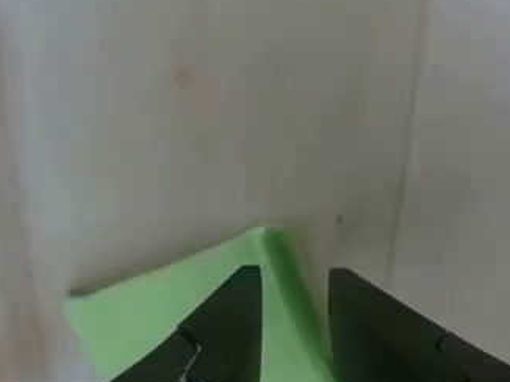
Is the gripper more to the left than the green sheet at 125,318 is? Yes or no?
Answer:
no
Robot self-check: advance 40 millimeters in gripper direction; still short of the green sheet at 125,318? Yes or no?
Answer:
no
